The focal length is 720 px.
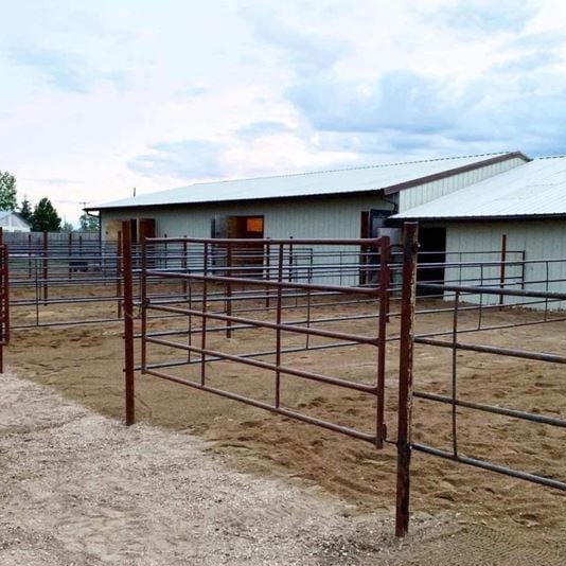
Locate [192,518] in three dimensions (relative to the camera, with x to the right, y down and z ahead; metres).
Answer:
(-0.45, 1.17, 3.53)

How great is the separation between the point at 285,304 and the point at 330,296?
2032mm

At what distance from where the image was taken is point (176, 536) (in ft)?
10.9

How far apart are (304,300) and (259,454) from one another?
9968 mm

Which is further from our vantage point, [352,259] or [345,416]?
[352,259]

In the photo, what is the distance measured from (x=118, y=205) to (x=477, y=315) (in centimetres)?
1663

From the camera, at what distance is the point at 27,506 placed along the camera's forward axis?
368 cm

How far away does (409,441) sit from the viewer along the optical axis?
11.0 ft

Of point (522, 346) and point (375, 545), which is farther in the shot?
point (522, 346)

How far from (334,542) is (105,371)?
4.47 metres

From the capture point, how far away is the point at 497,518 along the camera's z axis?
350cm

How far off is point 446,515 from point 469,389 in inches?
117

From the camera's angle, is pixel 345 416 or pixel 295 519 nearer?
pixel 295 519

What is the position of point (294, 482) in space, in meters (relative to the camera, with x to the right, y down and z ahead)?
(0.06, 1.14, 4.06)

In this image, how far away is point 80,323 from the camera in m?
10.3

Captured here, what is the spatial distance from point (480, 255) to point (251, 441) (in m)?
10.9

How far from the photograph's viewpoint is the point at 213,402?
19.5ft

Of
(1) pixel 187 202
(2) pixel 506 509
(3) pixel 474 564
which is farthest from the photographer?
(1) pixel 187 202

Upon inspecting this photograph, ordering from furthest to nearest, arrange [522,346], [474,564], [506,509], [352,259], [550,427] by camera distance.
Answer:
1. [352,259]
2. [522,346]
3. [550,427]
4. [506,509]
5. [474,564]

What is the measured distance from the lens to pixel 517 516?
11.6ft

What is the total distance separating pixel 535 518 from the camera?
3507mm

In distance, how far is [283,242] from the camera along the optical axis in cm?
514

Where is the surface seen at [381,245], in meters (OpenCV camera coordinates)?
(0.46, -0.18, 3.38)
